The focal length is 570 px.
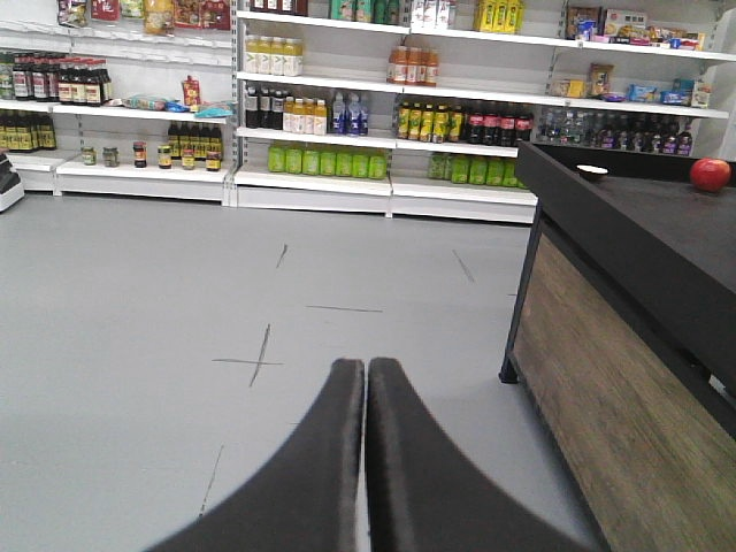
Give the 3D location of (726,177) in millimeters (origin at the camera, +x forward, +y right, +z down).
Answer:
(1526, 963, -217)

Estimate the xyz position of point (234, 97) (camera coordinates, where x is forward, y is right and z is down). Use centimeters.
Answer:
(344.1, -79.0, -97.6)

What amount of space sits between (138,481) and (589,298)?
1.12m

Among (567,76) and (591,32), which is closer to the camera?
(591,32)

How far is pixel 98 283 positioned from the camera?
2.25m

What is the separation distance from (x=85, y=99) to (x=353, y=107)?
146.6 cm

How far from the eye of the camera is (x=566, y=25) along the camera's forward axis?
3.27 m

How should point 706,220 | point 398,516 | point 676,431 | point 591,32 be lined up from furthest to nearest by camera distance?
point 591,32
point 706,220
point 676,431
point 398,516

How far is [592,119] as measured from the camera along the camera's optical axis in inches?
133.63

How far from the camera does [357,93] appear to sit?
3389mm

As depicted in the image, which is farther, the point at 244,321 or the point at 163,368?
the point at 244,321

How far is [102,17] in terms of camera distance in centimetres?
323.3

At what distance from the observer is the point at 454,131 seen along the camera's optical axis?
3359 mm

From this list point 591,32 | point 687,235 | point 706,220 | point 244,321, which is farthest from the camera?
point 591,32

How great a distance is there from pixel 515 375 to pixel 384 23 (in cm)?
218.3

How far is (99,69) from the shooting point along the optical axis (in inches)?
124.44

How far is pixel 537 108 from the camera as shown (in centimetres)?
346.5

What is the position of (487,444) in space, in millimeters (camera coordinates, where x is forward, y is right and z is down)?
(1557, 332, 507)

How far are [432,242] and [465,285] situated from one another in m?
0.53

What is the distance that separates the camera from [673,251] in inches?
33.83

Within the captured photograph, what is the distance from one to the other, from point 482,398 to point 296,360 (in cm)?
60.2

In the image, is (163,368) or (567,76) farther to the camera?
(567,76)

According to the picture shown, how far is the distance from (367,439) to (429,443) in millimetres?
21
